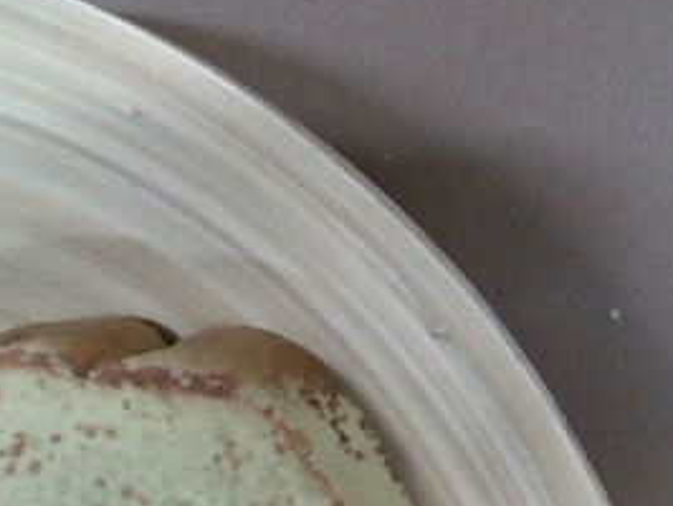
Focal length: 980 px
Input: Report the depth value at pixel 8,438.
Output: About 16.6 cm
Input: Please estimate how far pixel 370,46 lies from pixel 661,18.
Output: About 5.4 cm
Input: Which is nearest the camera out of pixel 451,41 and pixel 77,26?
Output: Pixel 77,26
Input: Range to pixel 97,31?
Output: About 15.2 cm
